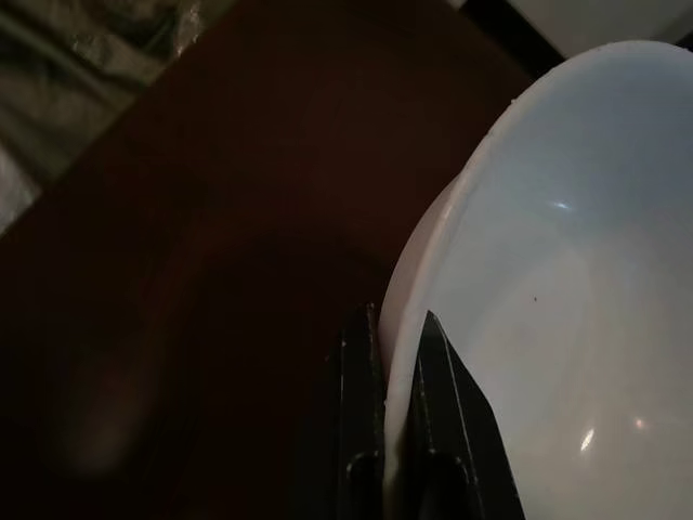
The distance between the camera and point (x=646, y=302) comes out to 14.5 centimetres.
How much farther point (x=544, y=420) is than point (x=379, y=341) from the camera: 6.1 centimetres.
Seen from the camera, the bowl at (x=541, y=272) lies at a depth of 12.9 centimetres.
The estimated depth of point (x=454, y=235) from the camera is 6.6 centimetres.
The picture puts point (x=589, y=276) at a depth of 13.6 centimetres.
